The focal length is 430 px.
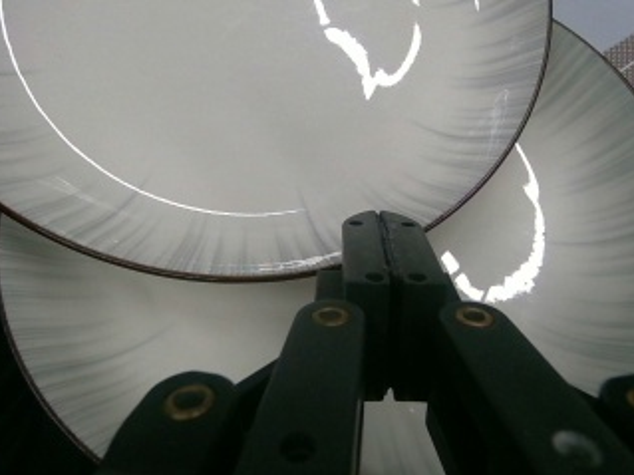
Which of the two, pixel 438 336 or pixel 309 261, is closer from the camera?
pixel 438 336

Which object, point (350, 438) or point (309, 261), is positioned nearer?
point (350, 438)

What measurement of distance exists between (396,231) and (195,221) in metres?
0.072

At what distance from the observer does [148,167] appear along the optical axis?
5.92 inches

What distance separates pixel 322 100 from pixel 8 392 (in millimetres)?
190

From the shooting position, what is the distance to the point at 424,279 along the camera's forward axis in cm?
7.7

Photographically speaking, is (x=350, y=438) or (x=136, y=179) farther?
(x=136, y=179)

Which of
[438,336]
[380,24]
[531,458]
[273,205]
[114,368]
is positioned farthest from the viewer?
[380,24]

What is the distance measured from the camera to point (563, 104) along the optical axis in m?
0.146

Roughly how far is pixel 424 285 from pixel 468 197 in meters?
0.068

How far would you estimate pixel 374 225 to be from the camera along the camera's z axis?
0.328 feet

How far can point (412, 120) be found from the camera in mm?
159

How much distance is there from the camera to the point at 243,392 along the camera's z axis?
64 millimetres

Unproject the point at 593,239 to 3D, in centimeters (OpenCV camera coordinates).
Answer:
(8.3, 0.1, 12.5)

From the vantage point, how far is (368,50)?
0.169 meters

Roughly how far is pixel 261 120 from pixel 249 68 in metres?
0.023

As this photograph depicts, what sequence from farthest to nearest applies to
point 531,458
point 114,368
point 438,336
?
point 114,368 → point 438,336 → point 531,458

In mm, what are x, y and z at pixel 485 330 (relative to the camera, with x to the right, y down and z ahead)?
(26, 14, 65)

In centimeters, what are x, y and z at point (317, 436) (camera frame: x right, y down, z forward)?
(0.0, 2.3, 4.9)

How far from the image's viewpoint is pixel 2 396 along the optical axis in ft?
0.658

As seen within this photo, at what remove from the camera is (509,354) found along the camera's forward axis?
6.0 centimetres
